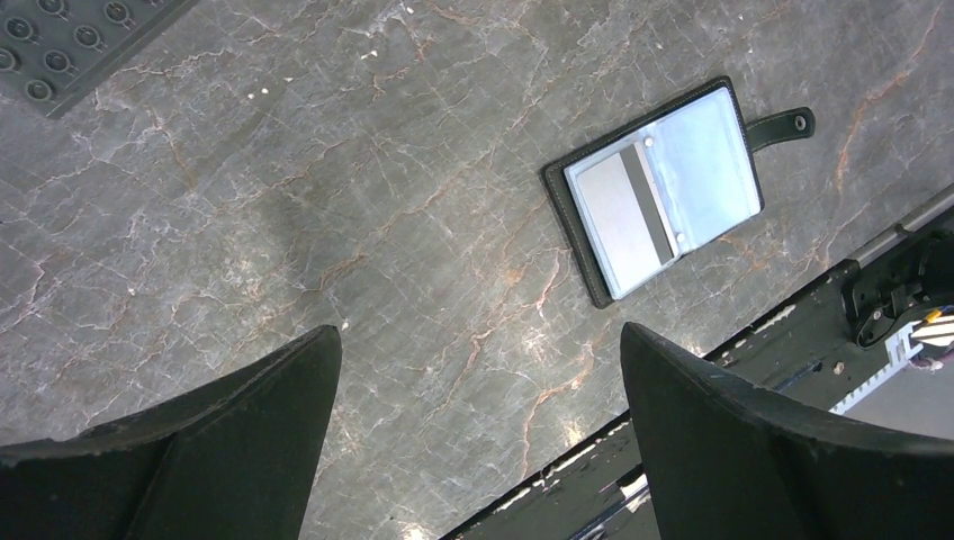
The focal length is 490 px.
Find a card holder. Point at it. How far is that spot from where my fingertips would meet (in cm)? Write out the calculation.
Where the fingertips would meet: pixel (478, 332), depth ≈ 14.9 cm
Card holder: pixel (654, 188), depth ≈ 32.5 cm
Ahead = object depth - fingertip depth = 32.5 - 14.9 = 17.6 cm
Right of the fingertips ≈ 11.5 cm
Down from the fingertips ≈ -7.4 cm
Total distance = √(ahead² + right² + down²) = √(17.6² + 11.5² + (-7.4)²) = 22.3 cm
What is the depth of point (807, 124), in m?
0.32
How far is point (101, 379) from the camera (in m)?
0.24
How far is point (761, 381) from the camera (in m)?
0.40
